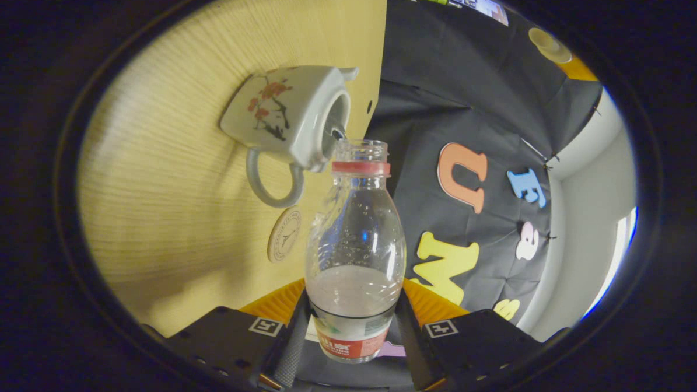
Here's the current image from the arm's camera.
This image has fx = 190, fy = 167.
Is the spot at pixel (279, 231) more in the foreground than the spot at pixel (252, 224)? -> no
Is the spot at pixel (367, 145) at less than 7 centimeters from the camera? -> no
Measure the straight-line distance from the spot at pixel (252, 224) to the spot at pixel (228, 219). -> 4.2 centimeters
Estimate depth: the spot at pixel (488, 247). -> 62.2 centimeters
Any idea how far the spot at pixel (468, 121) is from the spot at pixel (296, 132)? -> 97.4 centimeters
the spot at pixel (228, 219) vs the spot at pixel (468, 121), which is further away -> the spot at pixel (468, 121)
